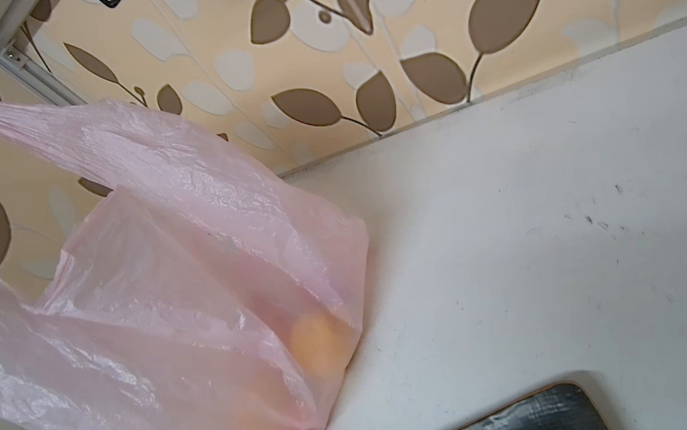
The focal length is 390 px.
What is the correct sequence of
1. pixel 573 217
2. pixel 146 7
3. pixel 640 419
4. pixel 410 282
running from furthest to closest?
1. pixel 146 7
2. pixel 410 282
3. pixel 573 217
4. pixel 640 419

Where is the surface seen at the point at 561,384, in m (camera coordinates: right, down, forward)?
(0.156, 0.113, 0.255)

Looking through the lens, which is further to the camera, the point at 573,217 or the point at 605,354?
the point at 573,217

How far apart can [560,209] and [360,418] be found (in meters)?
0.27

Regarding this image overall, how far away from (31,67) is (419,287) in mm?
797

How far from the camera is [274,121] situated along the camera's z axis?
723mm

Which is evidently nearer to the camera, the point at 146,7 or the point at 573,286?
the point at 573,286

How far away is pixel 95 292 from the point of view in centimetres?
33.5

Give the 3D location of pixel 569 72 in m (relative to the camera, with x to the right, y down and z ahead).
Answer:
(0.273, -0.159, 0.456)

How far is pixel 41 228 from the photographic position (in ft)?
2.52

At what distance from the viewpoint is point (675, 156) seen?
1.037ft

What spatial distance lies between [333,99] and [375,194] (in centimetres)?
17.9

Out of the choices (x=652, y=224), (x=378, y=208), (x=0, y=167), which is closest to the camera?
(x=652, y=224)

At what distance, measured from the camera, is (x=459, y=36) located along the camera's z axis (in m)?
0.51

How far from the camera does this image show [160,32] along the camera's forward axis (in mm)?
655

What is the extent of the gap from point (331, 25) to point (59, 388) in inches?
18.74

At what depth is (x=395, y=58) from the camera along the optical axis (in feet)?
1.85

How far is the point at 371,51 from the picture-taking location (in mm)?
566

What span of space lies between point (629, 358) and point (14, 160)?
0.94 metres

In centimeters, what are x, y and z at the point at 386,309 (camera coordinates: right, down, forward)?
(5.1, 10.0, 42.7)

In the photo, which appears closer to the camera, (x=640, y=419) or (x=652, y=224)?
(x=640, y=419)

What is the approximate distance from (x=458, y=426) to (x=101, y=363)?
282 mm

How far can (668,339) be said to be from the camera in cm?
24.5
